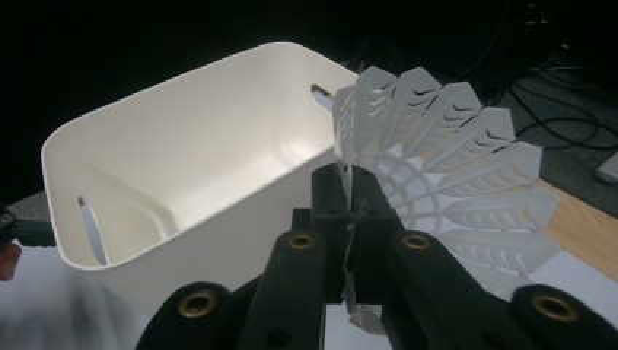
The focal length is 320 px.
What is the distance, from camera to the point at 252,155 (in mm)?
426

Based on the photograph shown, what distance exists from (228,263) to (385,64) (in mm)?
1449

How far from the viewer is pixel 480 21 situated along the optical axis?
119.6cm

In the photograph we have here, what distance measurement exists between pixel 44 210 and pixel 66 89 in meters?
0.495

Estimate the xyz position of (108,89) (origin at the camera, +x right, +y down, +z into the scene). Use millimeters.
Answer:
(-701, -298, 1103)

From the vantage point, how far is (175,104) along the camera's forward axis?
0.332 metres

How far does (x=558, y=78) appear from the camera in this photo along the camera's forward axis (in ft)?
5.087

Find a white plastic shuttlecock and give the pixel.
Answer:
[451, 175]

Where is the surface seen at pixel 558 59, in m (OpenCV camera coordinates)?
(1.328, -0.613, 1.667)

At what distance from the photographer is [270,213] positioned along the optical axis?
0.758 ft

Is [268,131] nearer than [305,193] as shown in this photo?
No

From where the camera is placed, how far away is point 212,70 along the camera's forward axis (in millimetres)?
335

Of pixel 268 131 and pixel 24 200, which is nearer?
pixel 268 131

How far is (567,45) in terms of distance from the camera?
1.662 meters

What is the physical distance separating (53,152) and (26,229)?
0.072 metres

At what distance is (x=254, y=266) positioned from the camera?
0.867ft

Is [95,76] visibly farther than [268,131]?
Yes

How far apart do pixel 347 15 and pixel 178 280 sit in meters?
1.519
